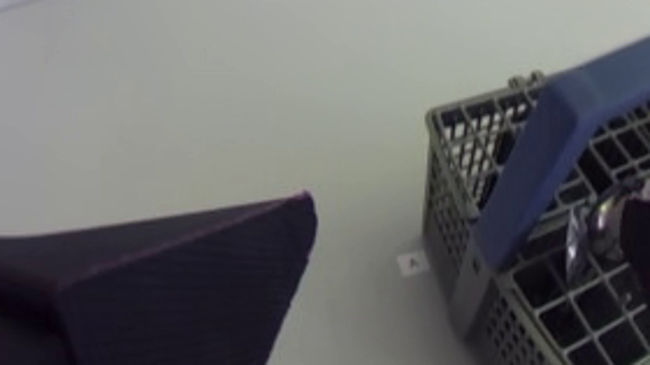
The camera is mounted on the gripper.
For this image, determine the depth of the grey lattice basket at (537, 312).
around 7.6 inches
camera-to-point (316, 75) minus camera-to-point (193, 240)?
around 13.6 inches
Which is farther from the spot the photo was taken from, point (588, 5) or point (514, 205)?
point (588, 5)
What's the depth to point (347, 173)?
around 14.5 inches
